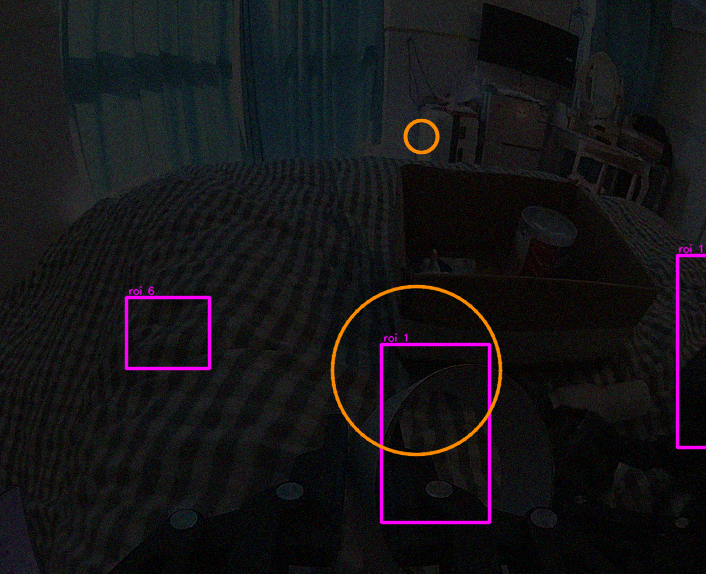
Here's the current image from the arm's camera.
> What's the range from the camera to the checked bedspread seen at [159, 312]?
The distance from the camera to the checked bedspread seen at [159, 312] is 239 millimeters.
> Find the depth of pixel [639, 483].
Pixel [639, 483] sits 166 millimeters from the camera.
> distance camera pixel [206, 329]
The estimated depth of pixel [206, 329] from the camera is 210 millimeters.
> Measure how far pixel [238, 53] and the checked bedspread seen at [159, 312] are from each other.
The distance of pixel [238, 53] from the checked bedspread seen at [159, 312] is about 2201 millimeters.
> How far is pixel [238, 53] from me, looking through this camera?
Measured from the camera, pixel [238, 53] is 1729 millimeters away.
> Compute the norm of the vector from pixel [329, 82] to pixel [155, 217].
The estimated distance from pixel [155, 217] to pixel [329, 82] is 2044 millimeters.
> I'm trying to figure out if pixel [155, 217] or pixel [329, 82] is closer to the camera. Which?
Between pixel [155, 217] and pixel [329, 82], the one closer to the camera is pixel [155, 217].
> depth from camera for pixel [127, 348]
Along the camera's viewing axis, pixel [127, 348] is 220 millimeters out.
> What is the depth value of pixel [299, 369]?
The range from the camera to pixel [299, 369] is 199 millimeters.
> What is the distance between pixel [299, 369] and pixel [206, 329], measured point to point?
The direct distance between pixel [299, 369] and pixel [206, 329] works out to 69 millimeters.
